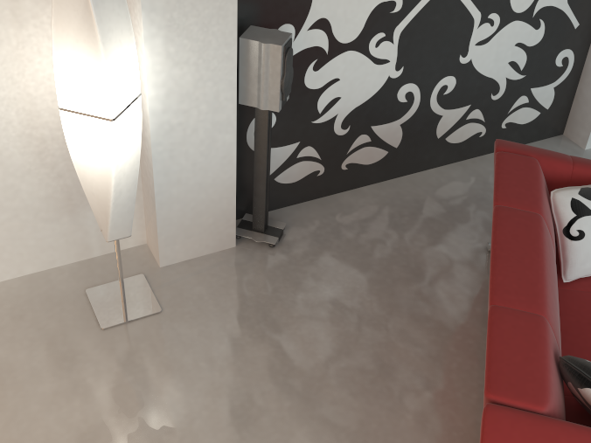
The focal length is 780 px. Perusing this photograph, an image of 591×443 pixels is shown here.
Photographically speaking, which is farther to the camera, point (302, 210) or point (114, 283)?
point (302, 210)

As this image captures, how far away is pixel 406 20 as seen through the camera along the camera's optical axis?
12.7ft

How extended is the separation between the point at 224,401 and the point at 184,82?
4.37 ft

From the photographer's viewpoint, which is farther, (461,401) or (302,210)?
(302,210)

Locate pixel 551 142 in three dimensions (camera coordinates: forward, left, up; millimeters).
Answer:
(4918, -1636, 503)

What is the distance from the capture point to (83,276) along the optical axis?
3720mm

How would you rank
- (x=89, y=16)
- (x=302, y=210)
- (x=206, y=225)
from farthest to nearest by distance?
(x=302, y=210) → (x=206, y=225) → (x=89, y=16)

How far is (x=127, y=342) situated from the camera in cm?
340

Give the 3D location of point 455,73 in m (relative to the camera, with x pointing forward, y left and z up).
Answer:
(4.24, -0.88, 0.81)

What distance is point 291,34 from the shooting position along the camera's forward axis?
3377mm

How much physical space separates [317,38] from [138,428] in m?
1.93

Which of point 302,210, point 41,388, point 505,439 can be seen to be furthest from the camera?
point 302,210

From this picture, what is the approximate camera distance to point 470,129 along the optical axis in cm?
457

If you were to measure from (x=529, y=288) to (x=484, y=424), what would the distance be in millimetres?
636

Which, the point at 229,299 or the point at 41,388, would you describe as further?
the point at 229,299

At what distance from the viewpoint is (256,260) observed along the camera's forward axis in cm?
387

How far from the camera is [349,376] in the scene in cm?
331

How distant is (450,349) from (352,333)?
0.44m

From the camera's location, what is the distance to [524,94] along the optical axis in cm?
460

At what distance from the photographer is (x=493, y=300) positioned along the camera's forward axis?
2.66 m

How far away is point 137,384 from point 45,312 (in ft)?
2.03

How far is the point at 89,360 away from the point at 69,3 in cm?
150

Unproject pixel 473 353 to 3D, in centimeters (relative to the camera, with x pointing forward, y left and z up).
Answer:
(345, -79, -59)
